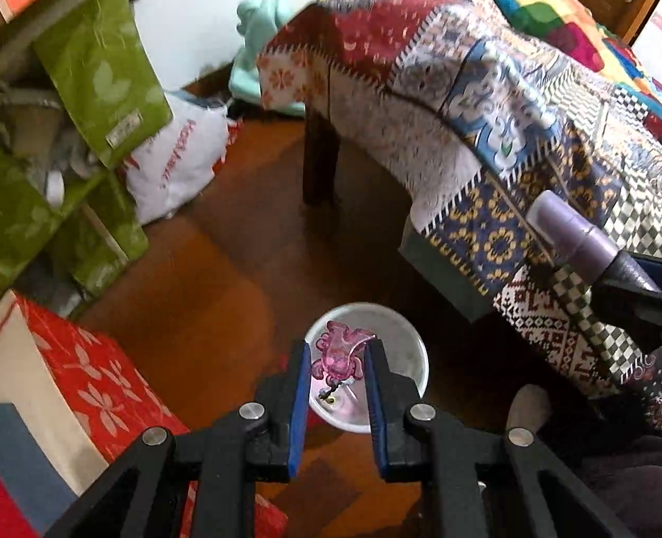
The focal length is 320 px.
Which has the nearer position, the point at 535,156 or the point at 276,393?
the point at 276,393

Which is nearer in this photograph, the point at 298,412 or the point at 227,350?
the point at 298,412

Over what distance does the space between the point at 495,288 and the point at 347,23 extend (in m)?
0.373

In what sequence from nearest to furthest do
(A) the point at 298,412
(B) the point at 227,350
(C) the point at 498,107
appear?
(A) the point at 298,412
(C) the point at 498,107
(B) the point at 227,350

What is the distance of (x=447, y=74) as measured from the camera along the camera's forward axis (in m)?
0.285

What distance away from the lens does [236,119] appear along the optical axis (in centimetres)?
83.5

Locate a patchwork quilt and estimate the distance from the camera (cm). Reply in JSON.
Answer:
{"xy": [522, 115], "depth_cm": 26.4}

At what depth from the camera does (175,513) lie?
5.2cm

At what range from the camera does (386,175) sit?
2.682ft

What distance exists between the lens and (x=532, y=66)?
10.90 inches

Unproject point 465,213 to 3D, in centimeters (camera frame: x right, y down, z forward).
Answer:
(14.3, -5.9, 32.1)

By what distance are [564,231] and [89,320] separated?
0.825m

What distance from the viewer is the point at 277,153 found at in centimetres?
81.3

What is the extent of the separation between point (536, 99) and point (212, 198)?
70.1 centimetres

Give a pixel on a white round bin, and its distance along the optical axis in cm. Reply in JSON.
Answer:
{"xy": [403, 347], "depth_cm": 48.0}

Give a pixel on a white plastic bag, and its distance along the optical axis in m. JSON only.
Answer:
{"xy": [177, 162], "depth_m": 0.639}

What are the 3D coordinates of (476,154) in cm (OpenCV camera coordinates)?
(14.4, -11.5, 28.5)

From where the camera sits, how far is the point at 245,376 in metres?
0.590

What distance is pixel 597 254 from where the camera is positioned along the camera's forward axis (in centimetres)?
9.8

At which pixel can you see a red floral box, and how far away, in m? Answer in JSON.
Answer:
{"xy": [91, 388], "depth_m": 0.320}

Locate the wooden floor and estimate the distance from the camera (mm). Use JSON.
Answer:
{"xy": [212, 267], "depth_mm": 673}

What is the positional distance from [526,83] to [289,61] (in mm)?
320

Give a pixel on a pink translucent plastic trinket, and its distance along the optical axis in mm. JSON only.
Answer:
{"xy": [337, 358], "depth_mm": 121}
